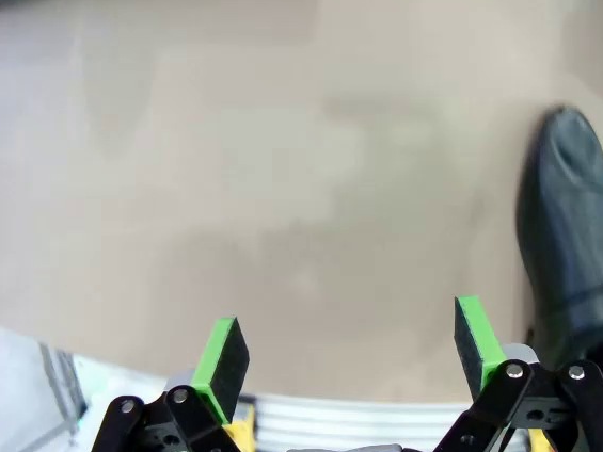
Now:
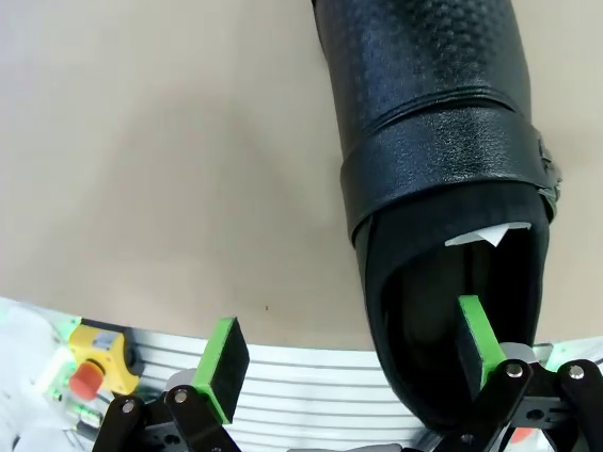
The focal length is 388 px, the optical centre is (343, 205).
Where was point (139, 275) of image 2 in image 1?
[360, 365]
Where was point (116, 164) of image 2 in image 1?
[366, 292]
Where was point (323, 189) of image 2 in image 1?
[501, 309]
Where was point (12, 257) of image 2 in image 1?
hidden
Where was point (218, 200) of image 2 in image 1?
[437, 317]
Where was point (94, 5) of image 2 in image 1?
[363, 177]
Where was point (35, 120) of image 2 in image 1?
[288, 251]
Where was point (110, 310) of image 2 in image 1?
[320, 391]
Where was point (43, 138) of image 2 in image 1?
[294, 265]
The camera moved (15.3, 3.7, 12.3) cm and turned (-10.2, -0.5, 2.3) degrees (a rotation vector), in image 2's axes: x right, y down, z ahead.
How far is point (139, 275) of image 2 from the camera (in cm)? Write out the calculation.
In image 1: (360, 365)
Lens distortion: too large to triangulate
Depth by eye: about 22.3 cm
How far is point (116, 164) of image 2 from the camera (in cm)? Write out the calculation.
In image 1: (366, 292)
Lens distortion: too large to triangulate
Depth by eye: about 19.6 cm
